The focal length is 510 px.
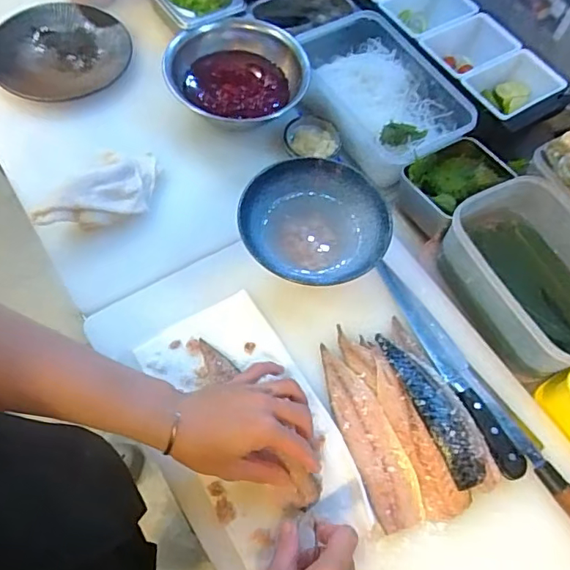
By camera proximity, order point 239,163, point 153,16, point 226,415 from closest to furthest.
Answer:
point 226,415 < point 239,163 < point 153,16

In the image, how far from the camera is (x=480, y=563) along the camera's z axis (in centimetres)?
49.5

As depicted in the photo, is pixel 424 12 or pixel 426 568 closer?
pixel 426 568

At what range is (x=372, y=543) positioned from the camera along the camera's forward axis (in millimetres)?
491

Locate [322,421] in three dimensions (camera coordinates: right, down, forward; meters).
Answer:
(0.040, 0.148, 0.540)

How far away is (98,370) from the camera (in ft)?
1.373

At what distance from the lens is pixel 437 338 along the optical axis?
1.989 feet

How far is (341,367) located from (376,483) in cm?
12.9

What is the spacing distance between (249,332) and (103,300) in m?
0.177

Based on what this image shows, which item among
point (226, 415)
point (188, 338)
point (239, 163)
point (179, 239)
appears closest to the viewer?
point (226, 415)

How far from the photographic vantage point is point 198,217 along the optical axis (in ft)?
2.136

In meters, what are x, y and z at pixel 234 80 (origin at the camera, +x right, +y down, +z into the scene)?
(-0.072, -0.290, 0.737)

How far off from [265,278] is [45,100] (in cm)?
44.3

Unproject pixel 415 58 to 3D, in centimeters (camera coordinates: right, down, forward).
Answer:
(19.3, -33.5, 77.5)

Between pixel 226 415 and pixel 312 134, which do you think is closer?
pixel 226 415

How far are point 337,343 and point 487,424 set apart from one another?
0.610ft

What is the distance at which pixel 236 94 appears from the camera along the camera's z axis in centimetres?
72.8

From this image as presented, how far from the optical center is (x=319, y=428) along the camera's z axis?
53.6cm

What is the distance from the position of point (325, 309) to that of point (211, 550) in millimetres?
291

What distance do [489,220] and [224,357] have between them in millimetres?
388

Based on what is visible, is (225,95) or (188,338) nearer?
(188,338)

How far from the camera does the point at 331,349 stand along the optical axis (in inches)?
23.23

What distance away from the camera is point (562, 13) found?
2.423 feet
